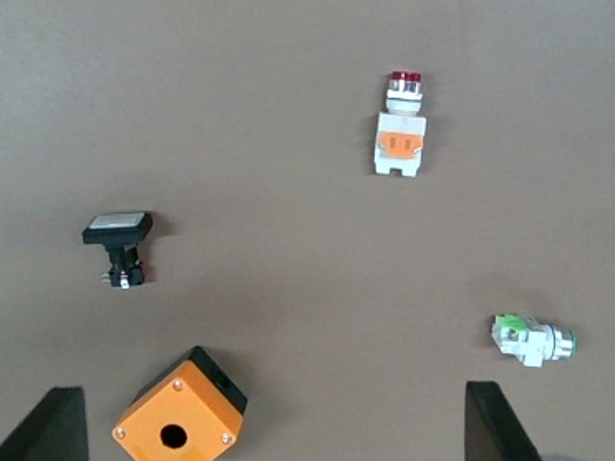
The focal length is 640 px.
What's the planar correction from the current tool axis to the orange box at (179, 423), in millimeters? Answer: 101 millimeters left, 178 millimeters down.
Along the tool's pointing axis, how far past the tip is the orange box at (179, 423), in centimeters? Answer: 32.6 centimeters.
